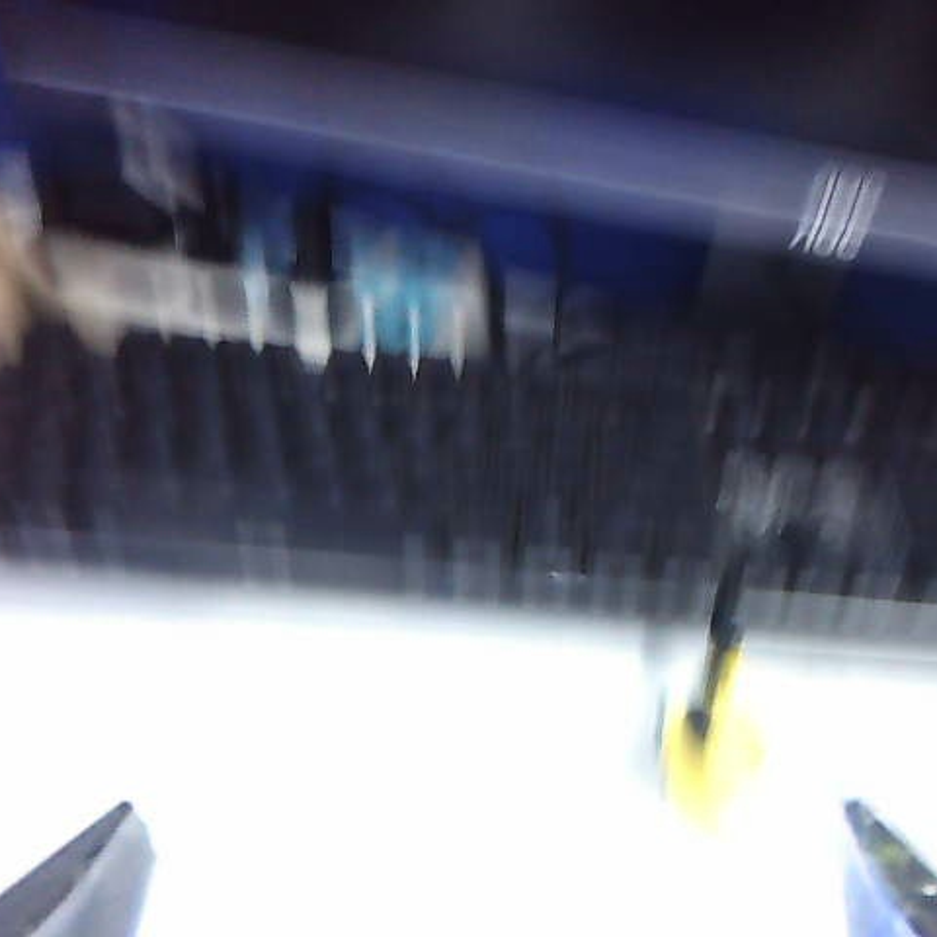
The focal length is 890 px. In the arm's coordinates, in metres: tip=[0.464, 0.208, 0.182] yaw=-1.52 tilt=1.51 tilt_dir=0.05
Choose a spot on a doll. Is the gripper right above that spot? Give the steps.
Doll: pixel (703, 733)
Going straight down, the gripper lands: below the picture
Error right in the picture ≈ 0.056 m
Error up in the picture ≈ 0.112 m
Picture right, in the arm's axes = (cos(yaw), sin(yaw)) = (cos(-1.52), sin(-1.52)) = (0.051, -0.999)
Picture up, in the arm's axes = (-sin(yaw), cos(yaw)) = (0.999, 0.051)
Move = error right × picture right + error up × picture up = 0.056 × (0.051, -0.999) + 0.112 × (0.999, 0.051) = (0.115, -0.050) m
New position = tip + move = (0.464, 0.208) + (0.115, -0.050) = (0.579, 0.158) m
Length of the move = √(0.115² + (-0.050)²) = 0.125 m
Lined up (within 0.02 m)? 0.125 ≥ 0.02, so no
